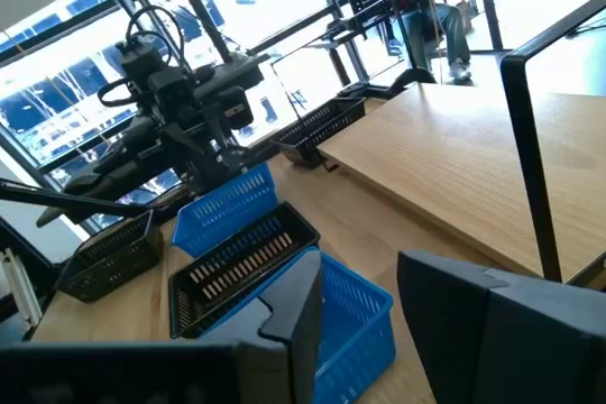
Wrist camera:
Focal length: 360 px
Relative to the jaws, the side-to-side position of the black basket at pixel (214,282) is 14.5 cm to the left.
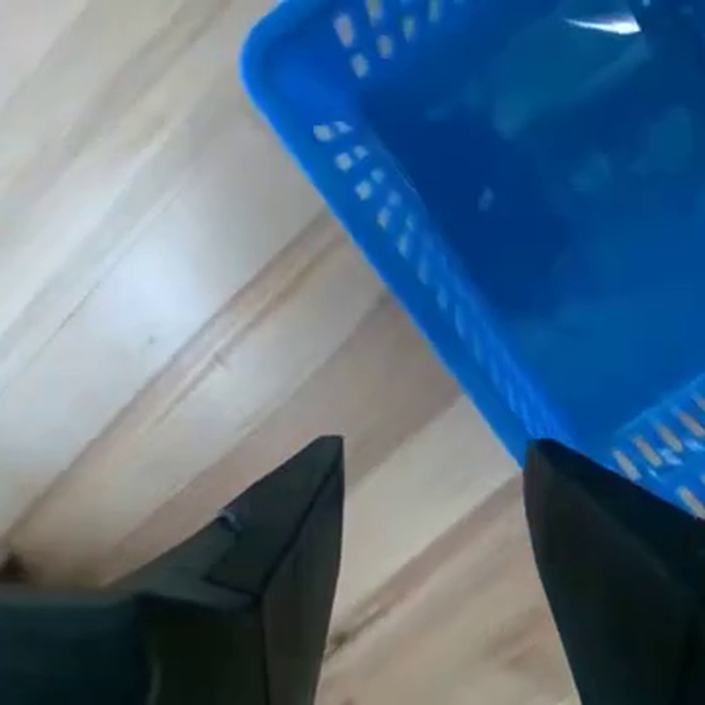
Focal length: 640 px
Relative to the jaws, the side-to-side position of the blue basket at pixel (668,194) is 7.2 cm to the right.
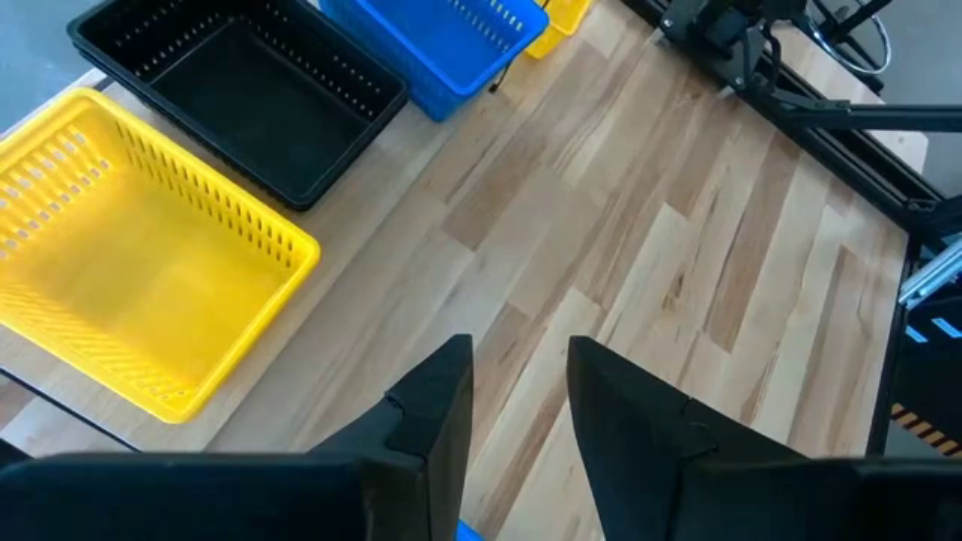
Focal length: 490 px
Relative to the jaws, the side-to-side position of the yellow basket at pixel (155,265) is 24.5 cm to the left.
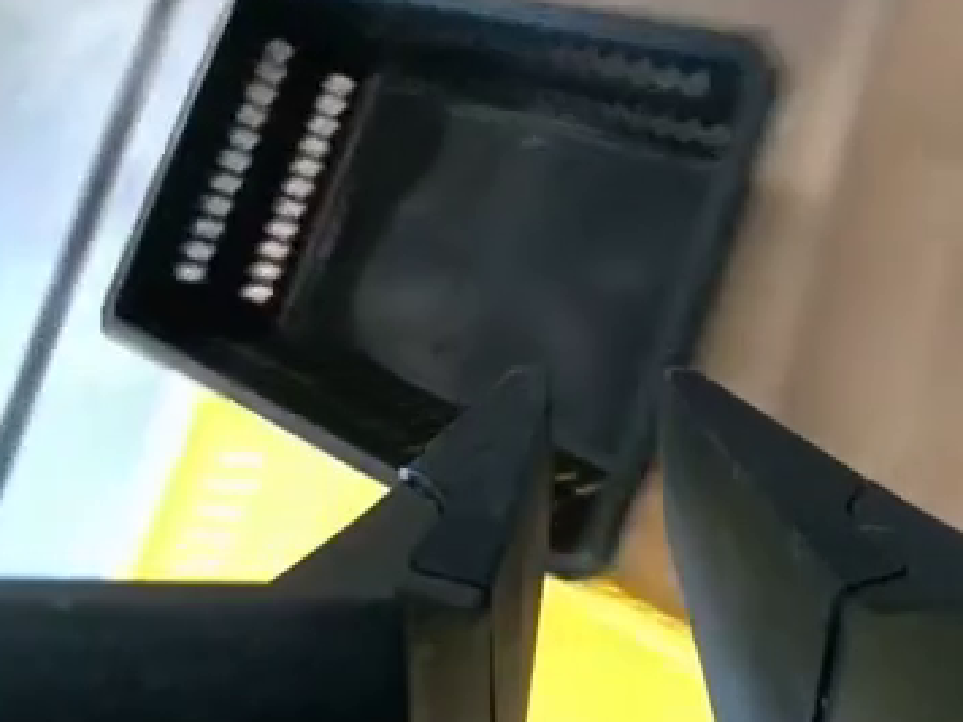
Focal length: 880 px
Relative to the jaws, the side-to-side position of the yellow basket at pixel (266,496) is 10.8 cm to the left.
